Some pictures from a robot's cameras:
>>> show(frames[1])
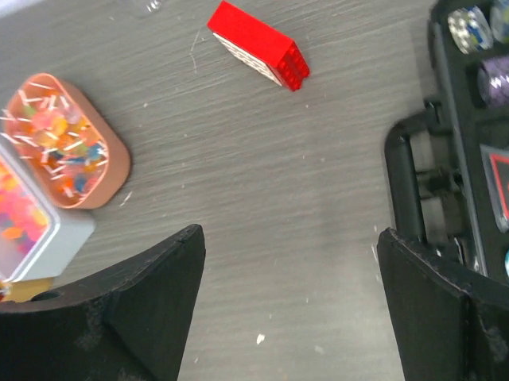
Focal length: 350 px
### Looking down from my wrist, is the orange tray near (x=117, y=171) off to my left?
Yes

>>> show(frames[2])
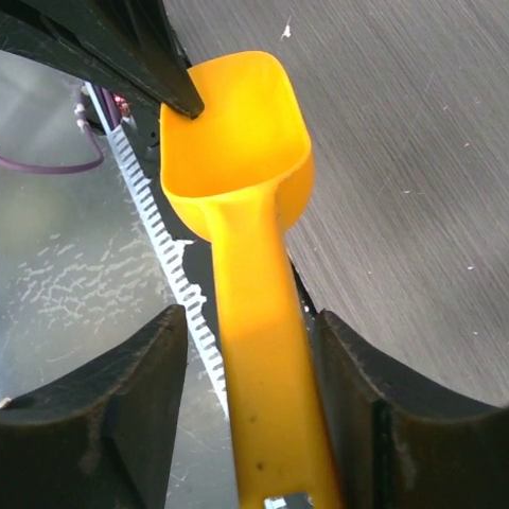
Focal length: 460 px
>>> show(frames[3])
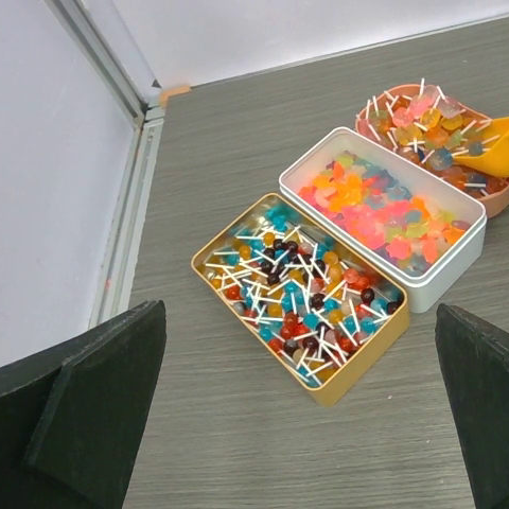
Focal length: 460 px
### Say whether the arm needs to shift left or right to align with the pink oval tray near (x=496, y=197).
right

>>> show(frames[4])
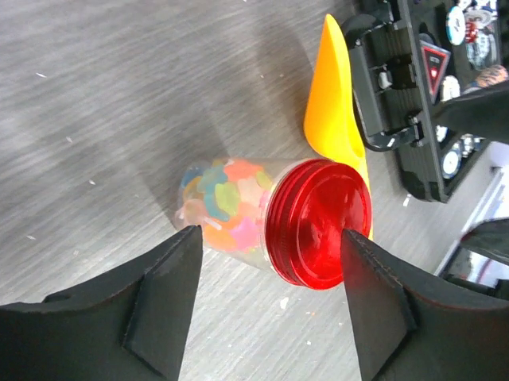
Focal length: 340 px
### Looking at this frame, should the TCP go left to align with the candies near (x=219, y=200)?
Yes

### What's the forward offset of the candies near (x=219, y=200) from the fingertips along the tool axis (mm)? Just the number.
37

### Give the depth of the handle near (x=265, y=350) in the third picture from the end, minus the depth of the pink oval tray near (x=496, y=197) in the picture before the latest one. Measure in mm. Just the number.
-299

